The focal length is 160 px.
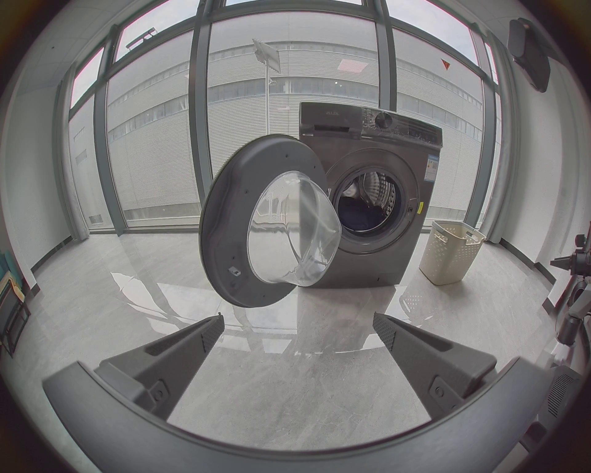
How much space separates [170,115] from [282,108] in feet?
3.251

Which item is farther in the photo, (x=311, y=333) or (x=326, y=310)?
(x=326, y=310)

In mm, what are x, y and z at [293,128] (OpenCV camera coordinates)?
(-9, -823, 1087)

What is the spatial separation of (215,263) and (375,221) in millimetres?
742

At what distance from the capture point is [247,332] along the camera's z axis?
23.56 inches

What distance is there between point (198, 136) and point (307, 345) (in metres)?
1.482

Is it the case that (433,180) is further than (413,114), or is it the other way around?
(413,114)

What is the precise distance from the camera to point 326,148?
1.646 ft

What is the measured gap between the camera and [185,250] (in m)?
1.140

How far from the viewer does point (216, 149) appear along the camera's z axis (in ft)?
3.773

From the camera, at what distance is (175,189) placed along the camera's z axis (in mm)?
1295

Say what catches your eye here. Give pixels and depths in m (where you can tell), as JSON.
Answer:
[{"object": "open door", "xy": [271, 222]}, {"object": "drum", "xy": [363, 208], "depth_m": 0.761}]

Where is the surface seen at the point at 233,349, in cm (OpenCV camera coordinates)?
(-24.2, 44.9, 52.8)

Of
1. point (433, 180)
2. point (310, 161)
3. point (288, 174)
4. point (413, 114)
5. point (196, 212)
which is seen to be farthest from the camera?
point (196, 212)

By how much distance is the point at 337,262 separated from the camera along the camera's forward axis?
73.4 centimetres

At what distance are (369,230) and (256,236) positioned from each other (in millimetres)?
598

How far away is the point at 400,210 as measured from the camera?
60.2 cm

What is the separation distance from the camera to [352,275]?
76.7cm
